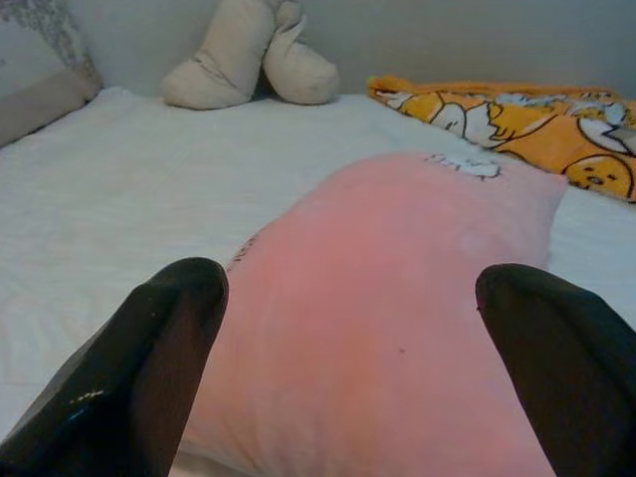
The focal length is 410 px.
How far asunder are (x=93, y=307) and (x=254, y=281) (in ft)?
0.746

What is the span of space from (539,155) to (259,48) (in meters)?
0.686

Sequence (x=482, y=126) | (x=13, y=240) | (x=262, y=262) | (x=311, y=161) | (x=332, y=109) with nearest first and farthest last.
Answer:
(x=262, y=262)
(x=13, y=240)
(x=311, y=161)
(x=482, y=126)
(x=332, y=109)

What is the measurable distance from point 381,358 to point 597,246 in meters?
0.448

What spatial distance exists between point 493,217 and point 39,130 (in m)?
0.949

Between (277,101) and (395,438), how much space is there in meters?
1.004

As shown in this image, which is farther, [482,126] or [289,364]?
[482,126]

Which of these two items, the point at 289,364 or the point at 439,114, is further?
the point at 439,114

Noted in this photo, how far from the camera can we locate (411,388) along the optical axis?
19.5cm

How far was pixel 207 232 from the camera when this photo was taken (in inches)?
20.49

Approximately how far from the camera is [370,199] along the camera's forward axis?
0.299m

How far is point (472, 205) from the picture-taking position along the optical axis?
30.7cm

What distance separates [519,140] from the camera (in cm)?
77.1

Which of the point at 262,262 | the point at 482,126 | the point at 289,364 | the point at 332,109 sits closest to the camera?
the point at 289,364

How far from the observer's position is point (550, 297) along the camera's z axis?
7.6 centimetres

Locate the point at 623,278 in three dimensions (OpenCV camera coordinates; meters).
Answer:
(0.343, 0.045, 0.454)

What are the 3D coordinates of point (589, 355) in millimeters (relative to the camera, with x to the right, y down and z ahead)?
(43, 19, 64)

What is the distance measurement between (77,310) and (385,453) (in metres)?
0.328

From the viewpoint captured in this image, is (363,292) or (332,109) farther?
(332,109)

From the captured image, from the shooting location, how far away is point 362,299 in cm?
22.6

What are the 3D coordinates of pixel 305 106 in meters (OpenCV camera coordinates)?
(-0.031, -0.333, 1.040)

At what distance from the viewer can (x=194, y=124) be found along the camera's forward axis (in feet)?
2.941

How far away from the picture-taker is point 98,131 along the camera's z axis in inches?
33.84
